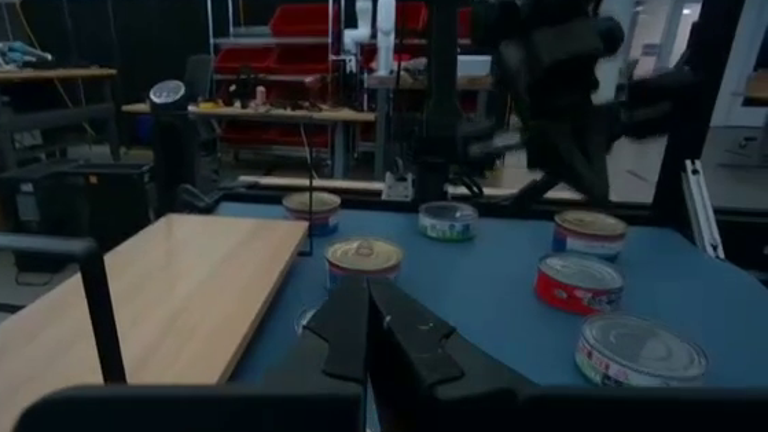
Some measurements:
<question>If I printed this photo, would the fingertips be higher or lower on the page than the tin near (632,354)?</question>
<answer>higher</answer>
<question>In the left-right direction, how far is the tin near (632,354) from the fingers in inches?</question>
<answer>right: 8.5 inches</answer>
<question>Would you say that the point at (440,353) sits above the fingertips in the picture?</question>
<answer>no</answer>
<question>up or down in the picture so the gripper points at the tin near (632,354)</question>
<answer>down</answer>
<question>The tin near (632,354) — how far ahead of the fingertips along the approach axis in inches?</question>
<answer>7.1 inches</answer>
